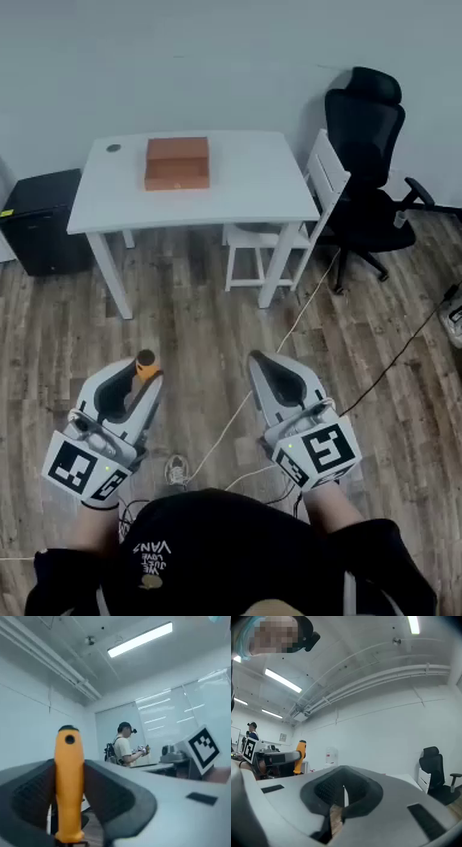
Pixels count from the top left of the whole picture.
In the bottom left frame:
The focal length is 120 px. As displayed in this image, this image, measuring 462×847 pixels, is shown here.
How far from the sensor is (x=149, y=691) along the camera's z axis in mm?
2854

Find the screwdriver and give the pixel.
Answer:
(68, 765)

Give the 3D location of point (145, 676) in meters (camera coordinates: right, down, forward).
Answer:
(0.800, -1.303, 2.932)

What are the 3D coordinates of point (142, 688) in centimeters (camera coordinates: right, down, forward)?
(69.3, -98.5, 291.3)

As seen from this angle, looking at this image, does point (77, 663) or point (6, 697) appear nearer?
point (6, 697)

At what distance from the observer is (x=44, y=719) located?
71.35 inches

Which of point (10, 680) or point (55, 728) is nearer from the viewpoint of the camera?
point (10, 680)

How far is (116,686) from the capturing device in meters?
3.132

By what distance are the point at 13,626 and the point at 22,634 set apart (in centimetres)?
18.4

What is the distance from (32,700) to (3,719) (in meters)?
0.630

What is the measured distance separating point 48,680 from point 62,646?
0.962 metres

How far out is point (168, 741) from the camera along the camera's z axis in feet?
8.498

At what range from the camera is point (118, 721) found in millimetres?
2991

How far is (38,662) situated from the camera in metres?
1.816

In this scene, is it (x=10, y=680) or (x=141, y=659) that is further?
(x=141, y=659)

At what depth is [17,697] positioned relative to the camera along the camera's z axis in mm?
1311

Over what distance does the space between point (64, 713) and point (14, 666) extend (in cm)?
135.5

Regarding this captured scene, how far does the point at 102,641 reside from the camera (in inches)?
95.31
